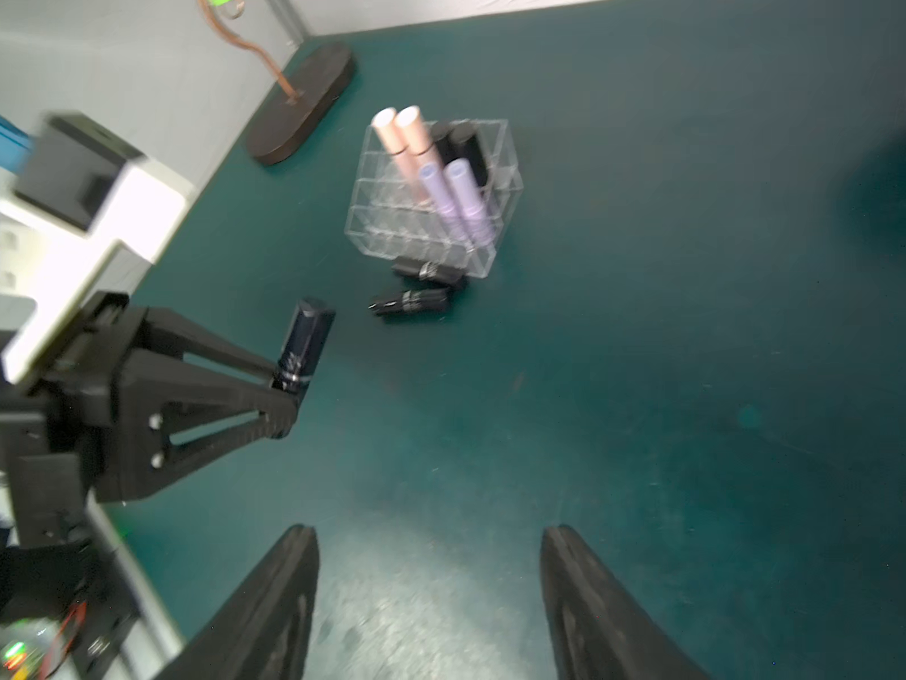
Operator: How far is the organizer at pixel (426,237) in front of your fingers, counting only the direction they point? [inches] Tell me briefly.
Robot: Roughly 12.9 inches ahead of the tips.
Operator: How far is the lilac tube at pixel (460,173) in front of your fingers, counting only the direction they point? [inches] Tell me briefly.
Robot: Roughly 9.9 inches ahead of the tips.
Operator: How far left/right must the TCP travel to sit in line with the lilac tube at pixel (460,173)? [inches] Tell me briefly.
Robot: 1.1 inches right, approximately.
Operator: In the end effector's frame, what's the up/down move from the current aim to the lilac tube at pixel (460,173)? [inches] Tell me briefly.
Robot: Around 2.3 inches up, I think.
